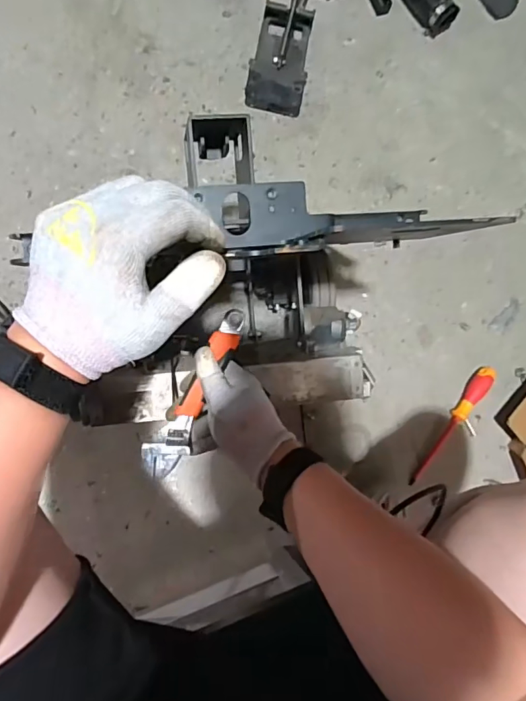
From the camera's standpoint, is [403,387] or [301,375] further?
[403,387]

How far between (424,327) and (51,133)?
775 millimetres

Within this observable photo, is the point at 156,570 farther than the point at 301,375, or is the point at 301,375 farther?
the point at 156,570

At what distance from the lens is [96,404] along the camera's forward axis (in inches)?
23.33

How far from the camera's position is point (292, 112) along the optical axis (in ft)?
3.114

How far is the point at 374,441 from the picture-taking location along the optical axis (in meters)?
0.876

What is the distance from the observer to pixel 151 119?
35.56 inches

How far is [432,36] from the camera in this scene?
1010 mm

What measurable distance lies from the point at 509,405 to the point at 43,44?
108.8cm

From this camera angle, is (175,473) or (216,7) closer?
(175,473)

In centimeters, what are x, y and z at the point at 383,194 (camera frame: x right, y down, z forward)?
(22.9, -30.0, 95.5)

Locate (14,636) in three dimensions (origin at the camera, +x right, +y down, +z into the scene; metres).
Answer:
(-0.163, 0.188, 0.311)

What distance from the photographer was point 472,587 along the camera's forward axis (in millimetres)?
347

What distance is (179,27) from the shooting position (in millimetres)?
953

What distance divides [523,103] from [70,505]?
3.768 ft

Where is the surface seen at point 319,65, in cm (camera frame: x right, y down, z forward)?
(11.0, -56.8, 98.2)

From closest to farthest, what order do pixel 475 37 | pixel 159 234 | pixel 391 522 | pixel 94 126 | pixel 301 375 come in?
pixel 159 234 < pixel 391 522 < pixel 301 375 < pixel 94 126 < pixel 475 37

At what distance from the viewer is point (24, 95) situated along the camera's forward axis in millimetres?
881

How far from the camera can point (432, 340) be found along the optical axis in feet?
3.037

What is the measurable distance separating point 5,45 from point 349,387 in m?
0.894

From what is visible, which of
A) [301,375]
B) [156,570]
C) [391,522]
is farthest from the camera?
[156,570]

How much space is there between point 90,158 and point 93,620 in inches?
30.61

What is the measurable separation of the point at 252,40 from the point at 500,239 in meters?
0.614
